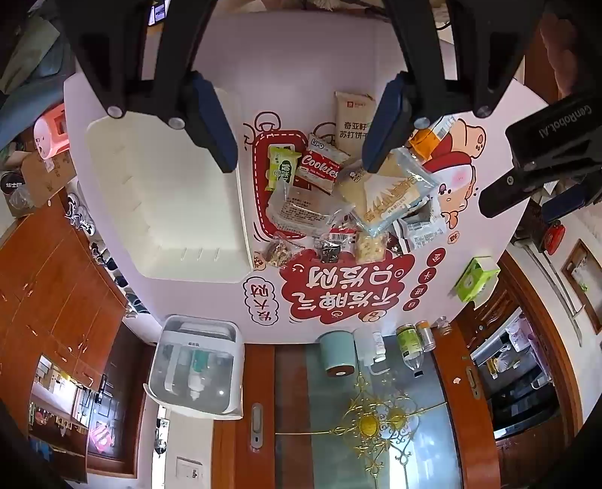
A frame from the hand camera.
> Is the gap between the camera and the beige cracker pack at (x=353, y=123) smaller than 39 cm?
Yep
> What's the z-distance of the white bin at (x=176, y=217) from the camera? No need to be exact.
39 cm
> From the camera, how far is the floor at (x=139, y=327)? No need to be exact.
205 cm
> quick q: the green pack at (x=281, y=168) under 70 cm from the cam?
Yep
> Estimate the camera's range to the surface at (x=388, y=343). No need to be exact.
71 cm
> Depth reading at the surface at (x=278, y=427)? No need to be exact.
50 cm
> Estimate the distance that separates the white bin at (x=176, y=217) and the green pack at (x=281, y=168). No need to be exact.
23 cm
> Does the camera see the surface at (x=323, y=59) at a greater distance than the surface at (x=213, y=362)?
Nope
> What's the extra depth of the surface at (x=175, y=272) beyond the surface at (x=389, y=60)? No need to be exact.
13 cm
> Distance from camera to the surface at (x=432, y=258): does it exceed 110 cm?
Nope
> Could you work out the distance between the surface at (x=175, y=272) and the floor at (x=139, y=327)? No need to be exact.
260 cm
